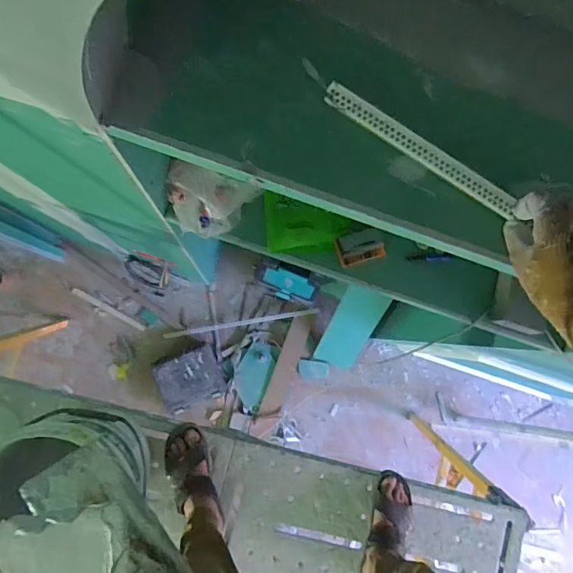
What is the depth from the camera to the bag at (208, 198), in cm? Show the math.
Edges: (169, 167), (261, 193)
Real span across the view ≈ 18.1 cm
Span in the image = √((261 - 169)² + (193 - 167)²) = 96 px
Focal length ≈ 460 px
Distance = focal length · real span / span in the image = 460 · 18.1 / 96 = 86.7 cm
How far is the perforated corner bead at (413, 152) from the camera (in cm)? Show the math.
Edges: (326, 88), (512, 210)
Real span across the view ≈ 24.9 cm
Span in the image = √((512 - 326)² + (210 - 88)²) = 222 px
Distance = focal length · real span / span in the image = 460 · 24.9 / 222 = 51.6 cm
